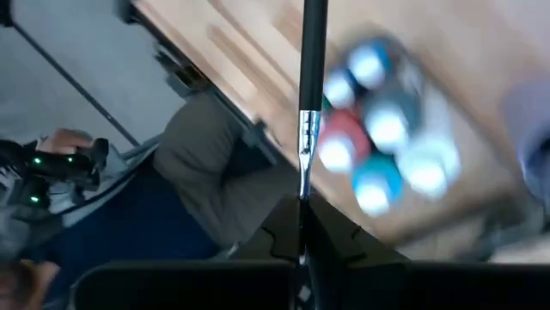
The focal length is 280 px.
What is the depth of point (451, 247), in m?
0.41
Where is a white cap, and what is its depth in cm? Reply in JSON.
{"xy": [365, 65], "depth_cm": 27.2}
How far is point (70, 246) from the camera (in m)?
0.81
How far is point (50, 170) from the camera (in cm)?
61.6
